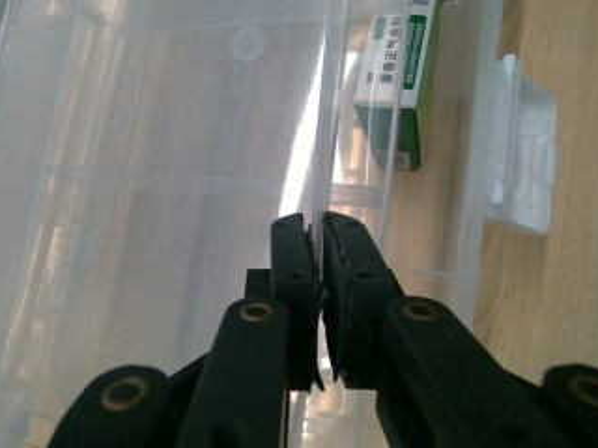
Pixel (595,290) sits 231 mm from the camera.
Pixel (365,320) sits 80 mm from the camera.
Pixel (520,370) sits 233 mm from the camera.
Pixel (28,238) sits 227 mm from the camera.
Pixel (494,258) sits 246 mm from the camera.
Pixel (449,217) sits 258 mm from the camera.
